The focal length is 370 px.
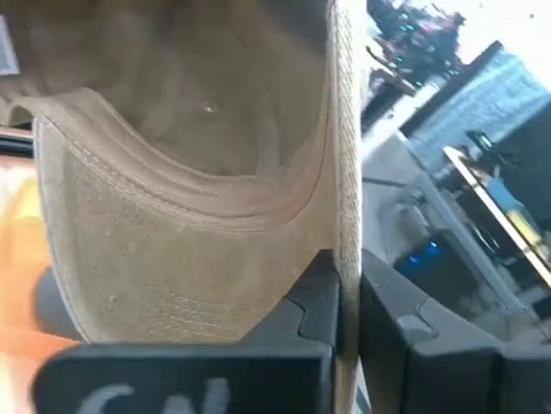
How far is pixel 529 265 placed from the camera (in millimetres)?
2709

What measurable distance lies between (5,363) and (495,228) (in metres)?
3.22

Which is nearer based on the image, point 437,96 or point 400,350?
point 400,350

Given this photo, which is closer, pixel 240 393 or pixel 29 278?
pixel 240 393

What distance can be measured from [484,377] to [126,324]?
15.6 centimetres

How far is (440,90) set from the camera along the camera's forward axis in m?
3.50

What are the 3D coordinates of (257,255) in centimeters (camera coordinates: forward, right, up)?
(15.3, -0.7, -2.0)

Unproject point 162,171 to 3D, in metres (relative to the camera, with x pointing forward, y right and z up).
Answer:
(0.172, -0.050, 0.016)

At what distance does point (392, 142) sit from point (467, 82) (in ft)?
2.87

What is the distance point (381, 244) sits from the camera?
10.599ft

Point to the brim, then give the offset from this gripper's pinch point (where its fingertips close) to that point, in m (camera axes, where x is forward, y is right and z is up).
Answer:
(199,183), offset (0.063, -0.052, 0.029)

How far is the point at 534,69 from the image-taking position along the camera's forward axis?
124.57 inches

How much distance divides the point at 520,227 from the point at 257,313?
10.690 feet

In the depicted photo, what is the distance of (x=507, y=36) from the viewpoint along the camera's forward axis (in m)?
3.26

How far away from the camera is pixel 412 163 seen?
339.6 cm

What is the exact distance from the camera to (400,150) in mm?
3509

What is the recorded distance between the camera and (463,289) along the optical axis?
2.84 m

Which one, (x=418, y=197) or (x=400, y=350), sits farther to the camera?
(x=418, y=197)
